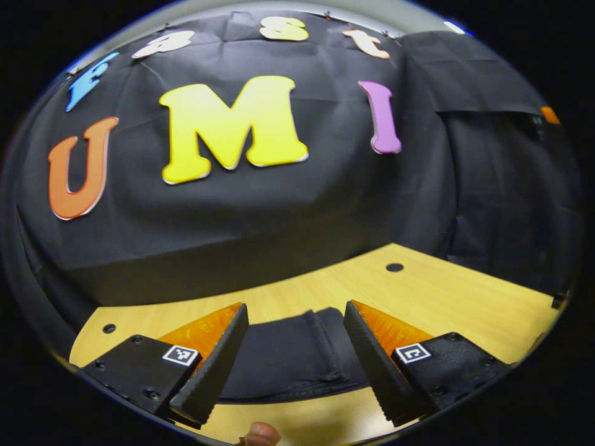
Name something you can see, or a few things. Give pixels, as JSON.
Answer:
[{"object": "table", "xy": [450, 297]}]

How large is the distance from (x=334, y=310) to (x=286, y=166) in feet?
1.062

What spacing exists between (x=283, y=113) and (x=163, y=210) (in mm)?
295

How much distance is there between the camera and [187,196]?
0.999 feet

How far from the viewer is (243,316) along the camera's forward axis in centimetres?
12.6

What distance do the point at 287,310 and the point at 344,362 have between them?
0.566 ft

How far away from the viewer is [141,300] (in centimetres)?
29.7

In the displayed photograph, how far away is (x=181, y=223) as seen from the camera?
0.308 m

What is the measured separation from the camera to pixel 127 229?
255 millimetres

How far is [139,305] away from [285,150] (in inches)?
20.50

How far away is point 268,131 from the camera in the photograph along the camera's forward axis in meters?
0.326

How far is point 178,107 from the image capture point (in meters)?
0.249

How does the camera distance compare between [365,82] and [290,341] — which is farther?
[365,82]

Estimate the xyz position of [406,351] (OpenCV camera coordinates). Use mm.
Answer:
(49, 66, 61)

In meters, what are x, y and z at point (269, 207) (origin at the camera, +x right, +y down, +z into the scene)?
(-0.051, -0.033, 0.364)

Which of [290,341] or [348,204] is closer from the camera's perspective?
[290,341]

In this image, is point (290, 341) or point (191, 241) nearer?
point (290, 341)

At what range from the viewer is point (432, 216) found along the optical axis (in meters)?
0.528
